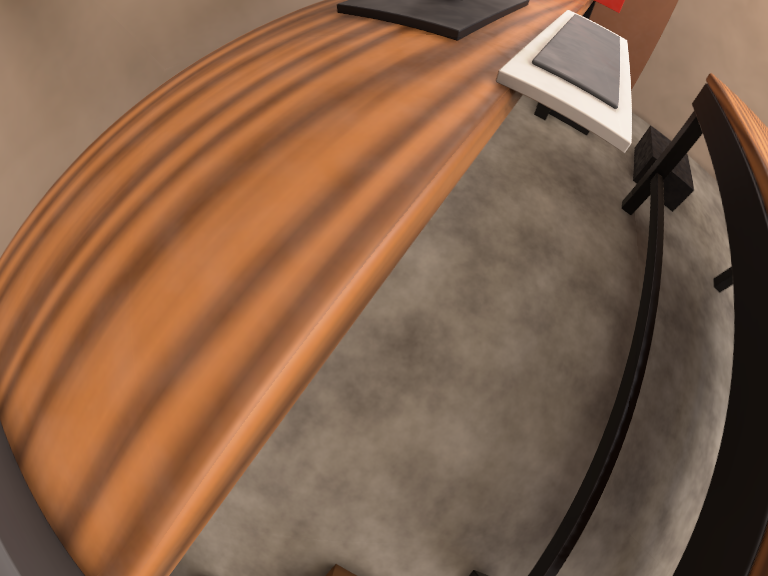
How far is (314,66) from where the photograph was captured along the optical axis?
254mm

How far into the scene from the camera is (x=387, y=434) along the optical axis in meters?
0.898

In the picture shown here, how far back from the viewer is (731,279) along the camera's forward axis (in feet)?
3.369

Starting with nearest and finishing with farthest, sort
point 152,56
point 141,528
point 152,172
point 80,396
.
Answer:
point 141,528, point 80,396, point 152,172, point 152,56

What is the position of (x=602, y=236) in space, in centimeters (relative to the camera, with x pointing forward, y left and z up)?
(123.0, -99.2, 23.4)

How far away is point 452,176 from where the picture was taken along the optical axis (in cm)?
21.6

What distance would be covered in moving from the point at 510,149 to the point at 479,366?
1.080 metres

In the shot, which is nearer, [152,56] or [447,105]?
[447,105]

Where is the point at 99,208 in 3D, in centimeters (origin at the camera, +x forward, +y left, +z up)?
(18.3, 22.7, 6.3)

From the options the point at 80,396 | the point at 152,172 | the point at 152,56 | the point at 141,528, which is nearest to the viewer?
the point at 141,528

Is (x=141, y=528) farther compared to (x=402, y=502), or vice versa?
(x=402, y=502)

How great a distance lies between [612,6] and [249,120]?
1288 mm

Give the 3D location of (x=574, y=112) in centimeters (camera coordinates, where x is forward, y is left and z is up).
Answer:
(22.7, -17.2, 15.8)

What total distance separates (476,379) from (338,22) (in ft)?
3.201

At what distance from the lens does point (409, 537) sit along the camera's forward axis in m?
0.763

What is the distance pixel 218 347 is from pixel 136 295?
71mm

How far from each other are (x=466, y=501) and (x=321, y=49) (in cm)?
109.1

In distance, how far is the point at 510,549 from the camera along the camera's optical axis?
28.92 inches

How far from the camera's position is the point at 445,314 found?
1061mm

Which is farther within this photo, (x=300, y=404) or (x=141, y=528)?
(x=300, y=404)

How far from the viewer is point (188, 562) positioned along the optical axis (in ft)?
2.170

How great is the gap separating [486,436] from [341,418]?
0.450m

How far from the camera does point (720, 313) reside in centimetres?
108.8
